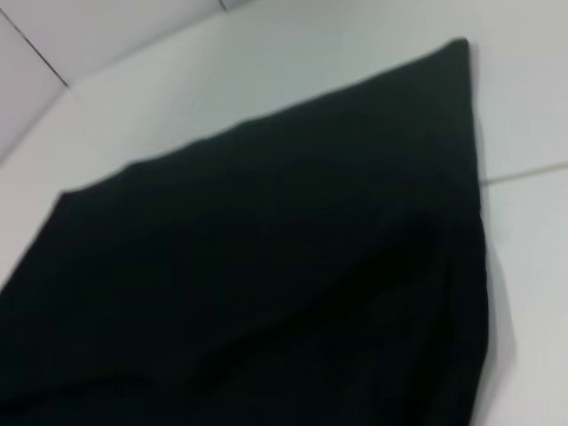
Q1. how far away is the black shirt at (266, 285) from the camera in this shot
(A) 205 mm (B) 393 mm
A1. B

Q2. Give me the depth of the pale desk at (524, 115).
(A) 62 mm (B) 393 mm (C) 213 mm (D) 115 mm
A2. B

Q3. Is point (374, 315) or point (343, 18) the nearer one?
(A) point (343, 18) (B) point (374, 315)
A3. B

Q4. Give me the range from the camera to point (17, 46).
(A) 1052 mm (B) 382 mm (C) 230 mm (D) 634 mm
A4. A

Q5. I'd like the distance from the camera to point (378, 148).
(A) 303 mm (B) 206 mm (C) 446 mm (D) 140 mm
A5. C

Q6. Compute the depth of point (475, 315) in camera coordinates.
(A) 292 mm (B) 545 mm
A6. A

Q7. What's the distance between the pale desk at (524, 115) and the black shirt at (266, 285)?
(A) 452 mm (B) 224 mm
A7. B

